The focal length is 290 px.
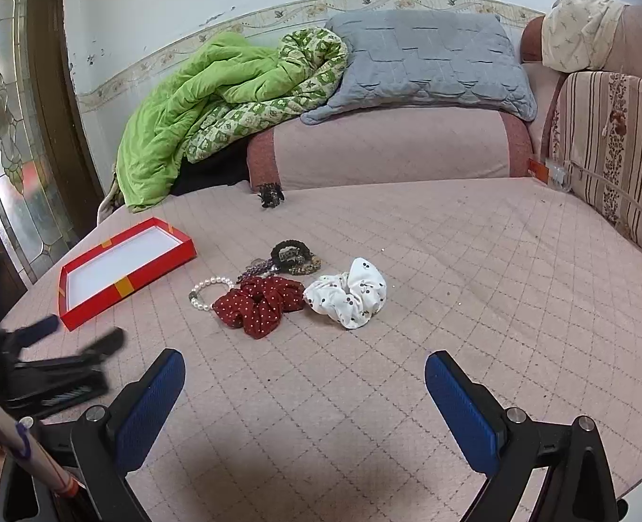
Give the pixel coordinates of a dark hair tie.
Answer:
(289, 251)

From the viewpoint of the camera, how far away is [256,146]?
0.745 m

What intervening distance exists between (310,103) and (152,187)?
51.5cm

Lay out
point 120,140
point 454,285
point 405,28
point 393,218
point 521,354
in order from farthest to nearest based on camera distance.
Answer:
point 120,140 → point 405,28 → point 393,218 → point 454,285 → point 521,354

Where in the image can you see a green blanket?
[178, 107]

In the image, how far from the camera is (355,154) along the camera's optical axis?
695mm

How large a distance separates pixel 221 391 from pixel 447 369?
0.213m

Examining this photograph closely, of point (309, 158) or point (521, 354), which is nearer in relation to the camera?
point (521, 354)

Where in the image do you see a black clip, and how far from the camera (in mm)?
(271, 196), 604 mm

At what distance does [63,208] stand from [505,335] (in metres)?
1.462

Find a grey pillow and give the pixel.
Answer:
[429,59]

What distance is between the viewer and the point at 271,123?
2.364ft

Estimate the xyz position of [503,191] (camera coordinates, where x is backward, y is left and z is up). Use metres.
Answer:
(-0.553, -0.414, 0.159)

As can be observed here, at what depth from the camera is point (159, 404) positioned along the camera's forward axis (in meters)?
0.078

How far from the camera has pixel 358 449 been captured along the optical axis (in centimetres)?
17.8

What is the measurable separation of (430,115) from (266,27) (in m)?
0.642

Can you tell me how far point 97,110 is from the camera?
36.98 inches

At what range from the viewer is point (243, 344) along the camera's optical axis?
289 millimetres

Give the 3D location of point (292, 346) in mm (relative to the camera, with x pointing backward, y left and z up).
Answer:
(-280, 28, -84)

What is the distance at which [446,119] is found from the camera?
0.643 metres

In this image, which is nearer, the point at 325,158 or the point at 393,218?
the point at 393,218
